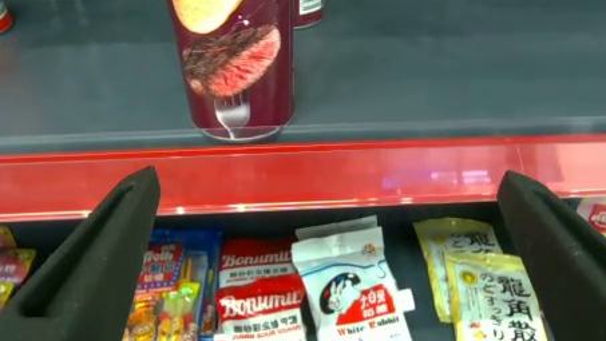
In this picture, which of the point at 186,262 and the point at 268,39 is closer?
the point at 268,39

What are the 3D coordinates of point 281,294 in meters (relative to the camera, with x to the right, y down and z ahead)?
(-0.033, 0.177, 0.612)

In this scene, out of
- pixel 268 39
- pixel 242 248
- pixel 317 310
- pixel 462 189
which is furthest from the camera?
pixel 242 248

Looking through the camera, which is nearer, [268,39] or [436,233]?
[268,39]

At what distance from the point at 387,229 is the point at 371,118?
50.3cm

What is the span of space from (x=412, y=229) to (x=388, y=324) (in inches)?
8.19

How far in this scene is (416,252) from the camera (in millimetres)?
721

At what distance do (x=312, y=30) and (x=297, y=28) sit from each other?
13 mm

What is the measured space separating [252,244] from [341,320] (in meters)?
0.21

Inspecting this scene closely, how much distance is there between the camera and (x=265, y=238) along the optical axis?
2.400 ft

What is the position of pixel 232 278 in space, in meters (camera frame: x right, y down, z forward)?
(-0.110, 0.165, 0.654)

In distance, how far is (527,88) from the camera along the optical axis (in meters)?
0.32

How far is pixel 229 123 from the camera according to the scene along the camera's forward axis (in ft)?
0.83

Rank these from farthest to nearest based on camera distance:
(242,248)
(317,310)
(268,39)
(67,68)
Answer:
1. (242,248)
2. (317,310)
3. (67,68)
4. (268,39)

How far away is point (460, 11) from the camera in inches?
16.95

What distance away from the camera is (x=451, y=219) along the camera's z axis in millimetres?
760

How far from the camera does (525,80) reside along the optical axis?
0.33 meters

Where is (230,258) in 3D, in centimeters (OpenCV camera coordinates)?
(-11.8, 14.2, 69.4)

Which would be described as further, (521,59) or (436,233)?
(436,233)

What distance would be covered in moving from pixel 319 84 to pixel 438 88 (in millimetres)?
83

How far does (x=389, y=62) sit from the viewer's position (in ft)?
1.13

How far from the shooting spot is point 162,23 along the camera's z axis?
40.6 centimetres

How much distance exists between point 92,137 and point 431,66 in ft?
0.80
